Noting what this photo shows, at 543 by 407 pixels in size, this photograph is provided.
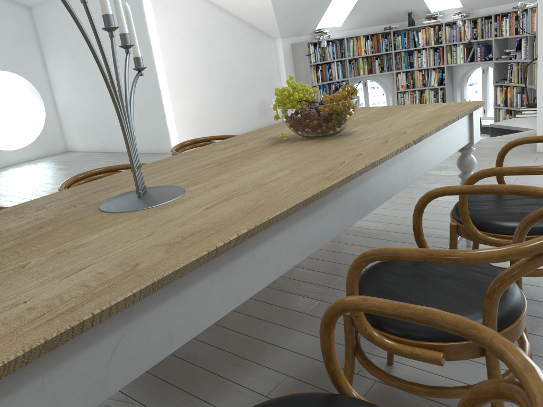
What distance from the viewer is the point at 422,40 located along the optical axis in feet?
29.0

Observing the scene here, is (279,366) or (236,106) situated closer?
(279,366)

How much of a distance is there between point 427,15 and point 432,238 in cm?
708

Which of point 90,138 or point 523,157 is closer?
point 523,157

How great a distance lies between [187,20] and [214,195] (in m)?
6.14

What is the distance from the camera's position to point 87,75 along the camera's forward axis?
7883 mm

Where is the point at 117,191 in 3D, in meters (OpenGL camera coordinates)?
(-0.53, -0.01, -1.62)

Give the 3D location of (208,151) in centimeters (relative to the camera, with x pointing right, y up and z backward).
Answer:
(-29, 17, -214)

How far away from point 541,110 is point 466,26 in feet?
15.5

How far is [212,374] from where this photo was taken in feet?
6.10

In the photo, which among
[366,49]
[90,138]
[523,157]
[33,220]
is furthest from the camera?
[366,49]

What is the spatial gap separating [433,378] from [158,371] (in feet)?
3.53

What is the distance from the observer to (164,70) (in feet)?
21.8

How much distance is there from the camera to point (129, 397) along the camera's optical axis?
1798 mm

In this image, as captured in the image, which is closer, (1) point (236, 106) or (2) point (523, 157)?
(2) point (523, 157)

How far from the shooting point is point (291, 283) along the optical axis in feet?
8.24

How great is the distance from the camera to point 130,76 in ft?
23.5

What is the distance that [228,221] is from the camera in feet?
3.76

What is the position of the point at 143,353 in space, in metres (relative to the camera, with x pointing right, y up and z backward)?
(-0.25, -0.32, -0.91)

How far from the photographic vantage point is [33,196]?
18.2 ft

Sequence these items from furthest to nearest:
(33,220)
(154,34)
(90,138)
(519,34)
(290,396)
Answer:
(90,138) > (519,34) > (154,34) > (33,220) > (290,396)

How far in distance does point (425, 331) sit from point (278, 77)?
782 cm

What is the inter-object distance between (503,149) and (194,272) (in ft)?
5.21
